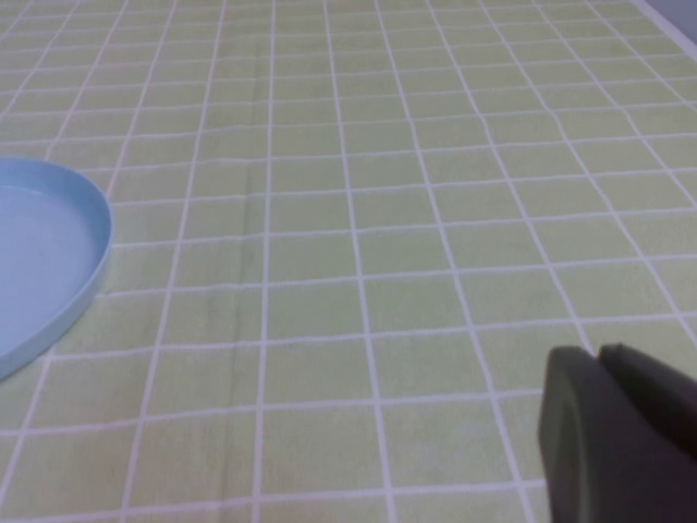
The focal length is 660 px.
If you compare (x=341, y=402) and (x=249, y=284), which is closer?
(x=341, y=402)

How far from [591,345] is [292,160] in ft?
0.757

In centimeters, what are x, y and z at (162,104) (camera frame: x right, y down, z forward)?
(-14.2, -13.3, 51.4)

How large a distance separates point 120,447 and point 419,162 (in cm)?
26.1

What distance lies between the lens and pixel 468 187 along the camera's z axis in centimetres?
41.6

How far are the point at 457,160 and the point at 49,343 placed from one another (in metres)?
0.271

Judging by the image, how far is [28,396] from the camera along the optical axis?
0.987 feet

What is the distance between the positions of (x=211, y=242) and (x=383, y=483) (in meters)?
0.181

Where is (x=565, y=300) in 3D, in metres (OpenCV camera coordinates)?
(0.112, 0.012, 0.339)

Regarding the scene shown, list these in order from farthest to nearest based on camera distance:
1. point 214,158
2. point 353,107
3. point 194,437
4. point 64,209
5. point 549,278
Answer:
1. point 353,107
2. point 214,158
3. point 64,209
4. point 549,278
5. point 194,437

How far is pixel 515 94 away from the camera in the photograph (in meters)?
0.508

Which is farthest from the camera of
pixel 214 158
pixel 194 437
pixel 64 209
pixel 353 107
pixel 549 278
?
pixel 353 107

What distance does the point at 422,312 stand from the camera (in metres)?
0.334

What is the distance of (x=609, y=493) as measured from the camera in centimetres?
7.4

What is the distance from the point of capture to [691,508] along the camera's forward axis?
7.1 centimetres

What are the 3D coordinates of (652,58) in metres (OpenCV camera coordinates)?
(0.252, -0.179, 0.548)

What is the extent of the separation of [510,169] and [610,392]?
350mm

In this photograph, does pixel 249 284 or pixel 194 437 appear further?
pixel 249 284

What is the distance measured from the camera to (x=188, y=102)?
514 millimetres

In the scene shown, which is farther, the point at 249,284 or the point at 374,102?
the point at 374,102

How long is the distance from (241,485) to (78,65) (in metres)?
0.448

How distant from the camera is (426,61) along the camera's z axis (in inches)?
21.97

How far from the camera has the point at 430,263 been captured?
1.192 feet
